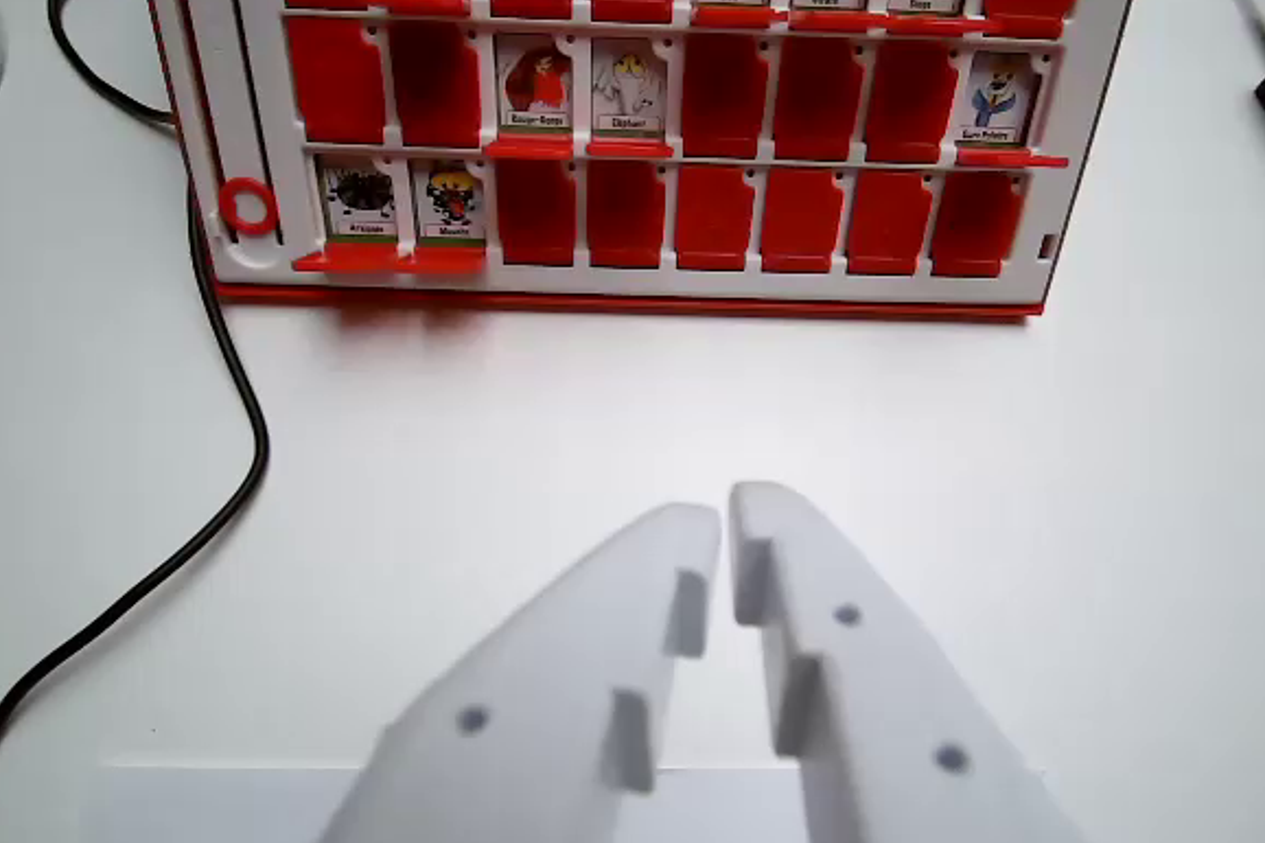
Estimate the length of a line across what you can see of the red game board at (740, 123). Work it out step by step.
Real size ≈ 30.1 cm
Edge pixels: (180, 123), (1093, 123)
Size in pixels = 1093 - 180 = 913 px
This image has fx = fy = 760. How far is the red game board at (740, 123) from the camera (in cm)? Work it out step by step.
Distance from the camera = focal length × real size / size in pixels = 760 × 30.1 / 913 = 25.1 cm
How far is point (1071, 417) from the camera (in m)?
0.28
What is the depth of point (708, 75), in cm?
24.6
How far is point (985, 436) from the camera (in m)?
0.28
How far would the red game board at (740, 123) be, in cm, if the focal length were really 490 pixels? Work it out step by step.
Distance from the camera = focal length × real size / size in pixels = 490 × 30.1 / 913 = 16.2 cm
